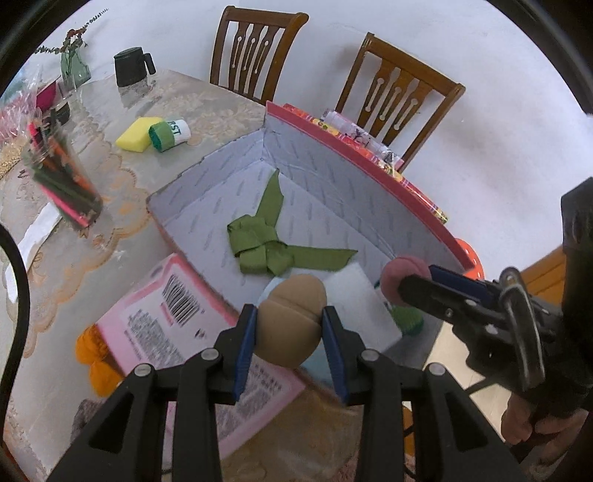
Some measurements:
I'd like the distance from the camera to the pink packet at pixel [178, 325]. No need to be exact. approx. 14 cm
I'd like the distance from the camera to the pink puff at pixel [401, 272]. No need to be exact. approx. 13 cm
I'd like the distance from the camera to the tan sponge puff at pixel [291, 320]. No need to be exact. approx. 11 cm
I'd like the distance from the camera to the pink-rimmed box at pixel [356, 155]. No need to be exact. approx. 19 cm
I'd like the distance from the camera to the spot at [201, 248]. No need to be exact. approx. 22 cm
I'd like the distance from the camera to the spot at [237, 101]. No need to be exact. approx. 36 cm
